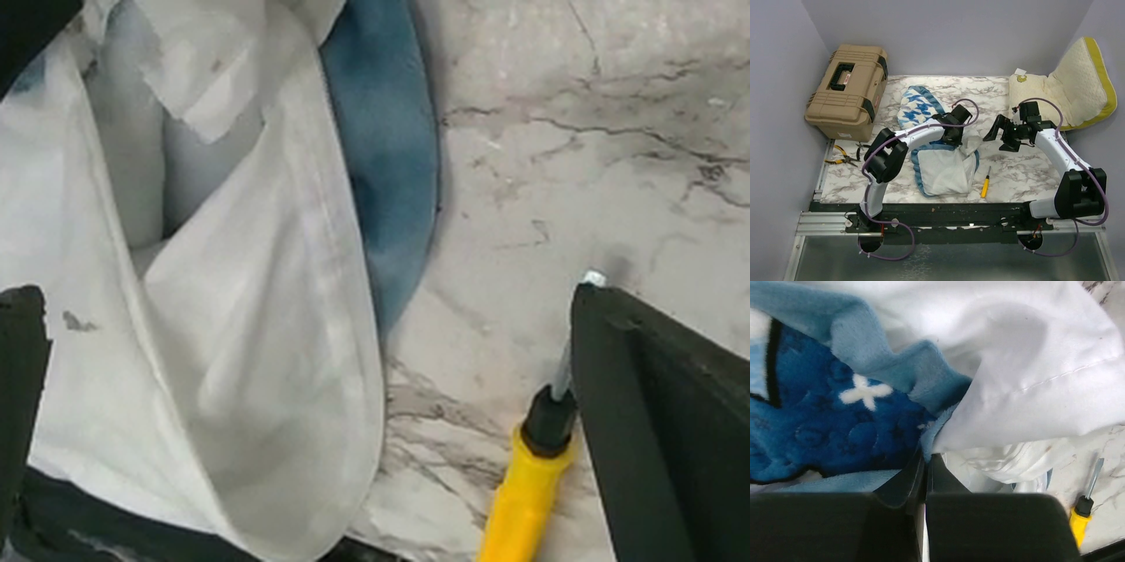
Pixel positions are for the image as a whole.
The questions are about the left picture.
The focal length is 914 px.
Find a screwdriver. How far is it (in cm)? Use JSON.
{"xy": [527, 495], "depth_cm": 28.3}
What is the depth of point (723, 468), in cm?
8.9
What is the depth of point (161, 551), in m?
0.497
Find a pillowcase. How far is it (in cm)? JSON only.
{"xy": [203, 89], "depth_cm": 23.1}
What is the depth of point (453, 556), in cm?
34.8
